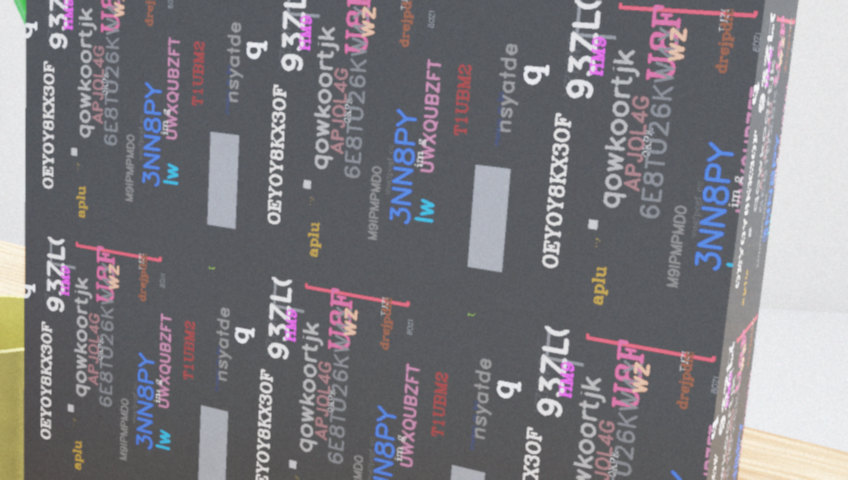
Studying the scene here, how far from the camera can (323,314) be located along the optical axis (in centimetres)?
31.9

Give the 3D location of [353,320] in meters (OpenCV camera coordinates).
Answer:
(-0.019, 0.022, 0.316)

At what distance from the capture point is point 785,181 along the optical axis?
11.697 ft

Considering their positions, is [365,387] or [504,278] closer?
[504,278]

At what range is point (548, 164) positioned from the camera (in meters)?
0.286

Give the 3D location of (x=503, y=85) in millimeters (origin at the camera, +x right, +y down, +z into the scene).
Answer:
(20, -38, 288)

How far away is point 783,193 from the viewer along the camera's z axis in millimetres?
3572

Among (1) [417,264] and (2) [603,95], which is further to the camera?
(1) [417,264]

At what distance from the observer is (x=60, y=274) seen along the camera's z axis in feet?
1.172

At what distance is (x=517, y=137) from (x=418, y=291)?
0.049m

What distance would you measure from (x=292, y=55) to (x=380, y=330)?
0.078 m

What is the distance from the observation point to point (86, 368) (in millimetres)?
358

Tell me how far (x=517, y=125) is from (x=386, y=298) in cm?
6.0

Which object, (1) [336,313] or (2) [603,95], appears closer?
(2) [603,95]

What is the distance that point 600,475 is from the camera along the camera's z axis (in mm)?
292

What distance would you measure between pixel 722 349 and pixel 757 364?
2.858 meters

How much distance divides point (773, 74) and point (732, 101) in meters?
0.028

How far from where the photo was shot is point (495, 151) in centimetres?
29.2

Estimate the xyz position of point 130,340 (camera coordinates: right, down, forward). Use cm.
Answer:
(-8.8, 3.0, 34.9)

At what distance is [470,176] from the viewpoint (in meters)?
0.295

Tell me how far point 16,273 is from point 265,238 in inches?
23.48
